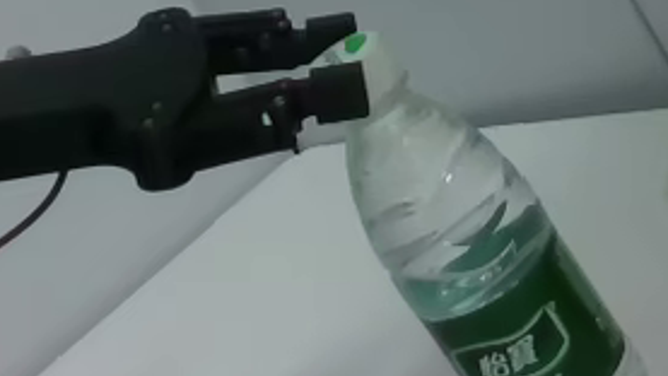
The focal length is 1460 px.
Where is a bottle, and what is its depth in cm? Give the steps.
Position in the image: (505, 290)
Edges: (406, 297), (543, 211)
Span in pixels = √((543 − 406)² + (297 − 211)²) = 162 px
Physical span ≈ 5.8 cm
Distance from the camera = focal length × physical span ÷ span in pixels = 1460 × 5.8 ÷ 162 = 52.3 cm
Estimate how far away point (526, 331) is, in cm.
51.6
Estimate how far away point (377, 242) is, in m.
0.523
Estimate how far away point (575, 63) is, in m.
0.859
